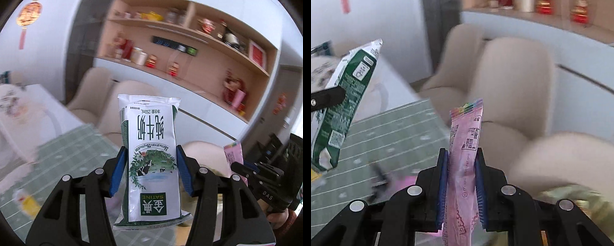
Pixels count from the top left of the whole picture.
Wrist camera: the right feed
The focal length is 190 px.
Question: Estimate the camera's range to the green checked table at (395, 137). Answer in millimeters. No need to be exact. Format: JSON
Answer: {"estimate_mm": 507}

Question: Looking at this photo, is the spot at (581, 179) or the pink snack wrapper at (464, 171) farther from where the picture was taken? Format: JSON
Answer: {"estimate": "spot at (581, 179)"}

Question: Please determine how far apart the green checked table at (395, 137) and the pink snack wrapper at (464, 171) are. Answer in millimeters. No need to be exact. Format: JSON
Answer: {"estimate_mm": 439}

